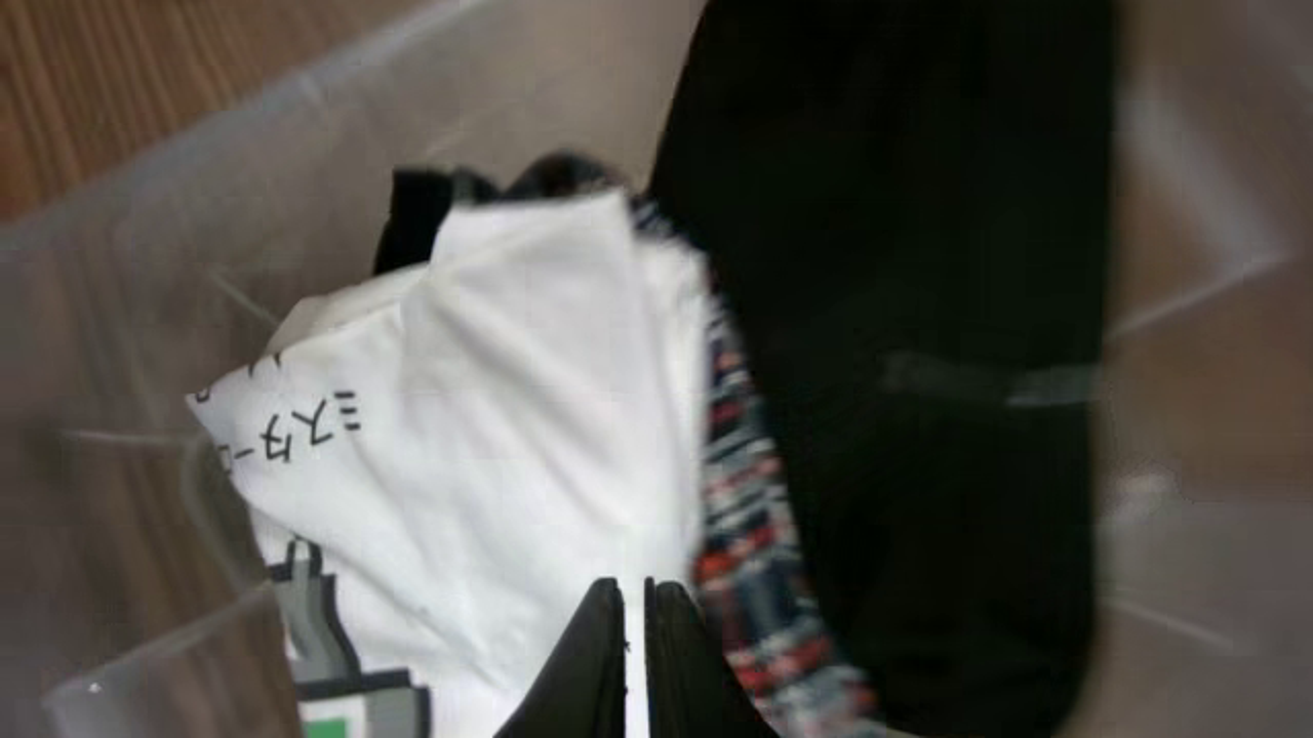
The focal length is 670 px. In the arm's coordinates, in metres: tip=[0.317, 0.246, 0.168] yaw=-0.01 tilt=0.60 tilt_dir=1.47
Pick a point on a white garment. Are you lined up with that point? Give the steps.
White garment: pixel (513, 390)
Where the gripper would land if lowered vertically: (624, 528)
Gap right in the image ≈ -0.031 m
Gap up in the image ≈ 0.041 m
Image right, in the arm's axes = (cos(yaw), sin(yaw)) = (cos(-0.01), sin(-0.01)) = (1.000, -0.010)
Image up, in the arm's axes = (-sin(yaw), cos(yaw)) = (0.010, 1.000)
Move = gap right × image right + gap up × image up = -0.031 × (1.000, -0.010) + 0.041 × (0.010, 1.000) = (-0.031, 0.041) m
Target = tip + move = (0.317, 0.246) + (-0.031, 0.041) = (0.286, 0.287) m
Length of the move = √((-0.031)² + 0.041²) = 0.051 m
Lined up (within 0.02 m)? 0.051 ≥ 0.02, so no
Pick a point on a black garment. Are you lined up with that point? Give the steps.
Black garment: pixel (926, 308)
Where the gripper would land if lowered vertically: (624, 528)
Gap right in the image ≈ 0.098 m
Gap up in the image ≈ 0.076 m
Image right, in the arm's axes = (cos(yaw), sin(yaw)) = (cos(-0.01), sin(-0.01)) = (1.000, -0.010)
Image up, in the arm's axes = (-sin(yaw), cos(yaw)) = (0.010, 1.000)
Move = gap right × image right + gap up × image up = 0.098 × (1.000, -0.010) + 0.076 × (0.010, 1.000) = (0.099, 0.075) m
Target = tip + move = (0.317, 0.246) + (0.099, 0.075) = (0.416, 0.321) m
Length of the move = √(0.099² + 0.075²) = 0.124 m
Lined up (within 0.02 m)? 0.124 ≥ 0.02, so no
